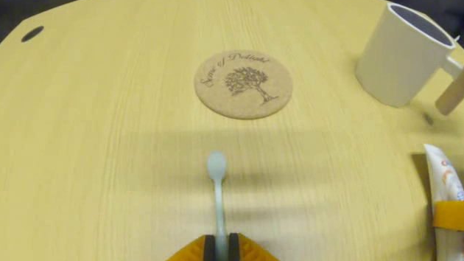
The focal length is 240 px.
### what is distance of the round brown cork coaster to the camera
Reply in plain English.
Estimated at 238mm.

### How broad is the round brown cork coaster? Reply in plain English.
About 102mm.

### Could you estimate how far the white cup is from the camera? Reply in plain English.
Somewhere near 150mm.

### Estimate how far the round brown cork coaster at pixel (x=242, y=79) lies from the white cup at pixel (x=409, y=46) in the physical scene. Reply in plain English.
Around 181mm.

